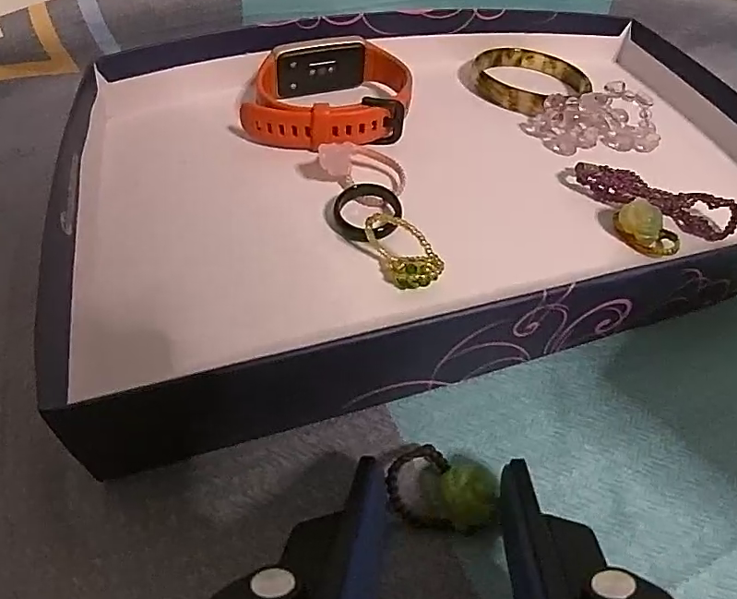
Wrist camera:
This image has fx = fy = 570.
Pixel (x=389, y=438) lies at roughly 5 inches from the camera.
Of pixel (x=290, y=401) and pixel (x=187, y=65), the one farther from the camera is pixel (x=187, y=65).
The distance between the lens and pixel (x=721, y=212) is 8 inches.
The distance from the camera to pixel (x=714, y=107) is 10 inches.
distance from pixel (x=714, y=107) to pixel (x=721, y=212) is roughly 3 inches
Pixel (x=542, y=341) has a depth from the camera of 6 inches.
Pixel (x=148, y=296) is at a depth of 6 inches.
